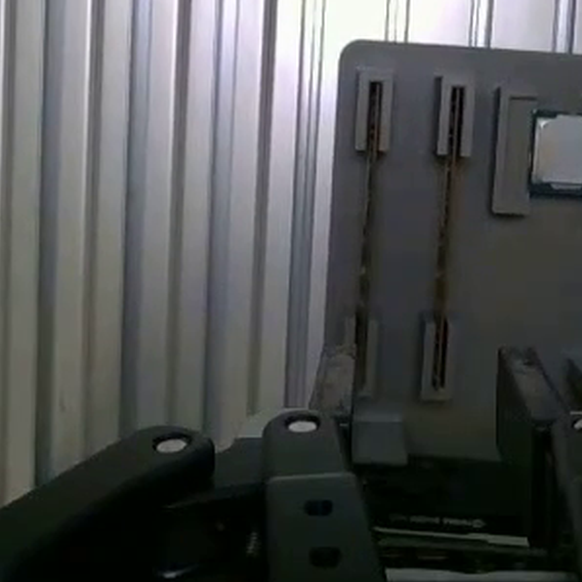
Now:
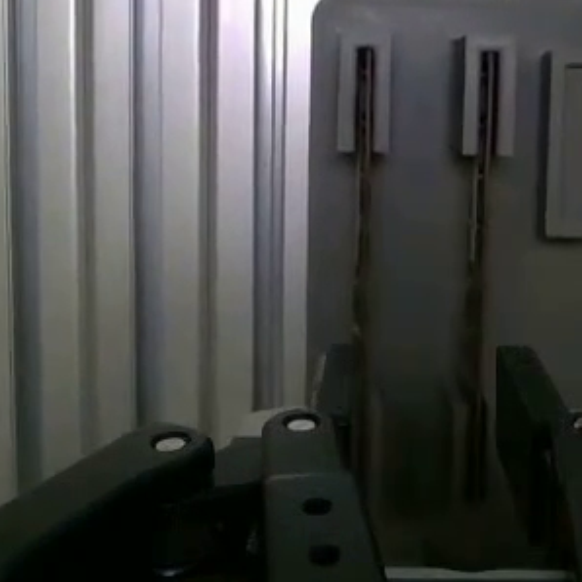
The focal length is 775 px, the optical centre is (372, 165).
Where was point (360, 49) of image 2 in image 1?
[372, 83]
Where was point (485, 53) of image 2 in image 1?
[454, 89]
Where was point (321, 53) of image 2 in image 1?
[345, 82]
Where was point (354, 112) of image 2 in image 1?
[366, 123]
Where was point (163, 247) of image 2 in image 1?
[228, 210]
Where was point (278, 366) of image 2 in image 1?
[305, 296]
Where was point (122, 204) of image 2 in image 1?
[201, 179]
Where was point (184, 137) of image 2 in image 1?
[247, 135]
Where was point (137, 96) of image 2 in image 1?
[215, 105]
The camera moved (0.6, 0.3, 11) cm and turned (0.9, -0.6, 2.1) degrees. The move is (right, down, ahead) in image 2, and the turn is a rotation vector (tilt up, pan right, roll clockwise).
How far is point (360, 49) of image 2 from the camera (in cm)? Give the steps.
Match in image 1: (372, 83)
Lens distortion: small
Corrected for the turn = (372, 83) rotated by (-0.9, 0.6, -2.1) degrees = (377, 95)
Parallax in y = 95 - 49 = 46 px
Pixels from centre = 95 - 165 = -70 px
Depth = (focal length * move down - pixels from centre * move ahead) / parallax = (775 * 0.3 - (-70) * 11) / 46 = (232.5 - (-770)) / 46 = 1002.5 / 46 = 21.8 cm
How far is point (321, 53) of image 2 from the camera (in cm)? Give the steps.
Match in image 1: (345, 82)
Lens distortion: small
Corrected for the turn = (345, 82) rotated by (-0.9, 0.6, -2.1) degrees = (350, 95)
Parallax in y = 95 - 53 = 42 px
Pixels from centre = 95 - 165 = -70 px
Depth = (focal length * move down - pixels from centre * move ahead) / parallax = (775 * 0.3 - (-70) * 11) / 42 = (232.5 - (-770)) / 42 = 1002.5 / 42 = 23.9 cm
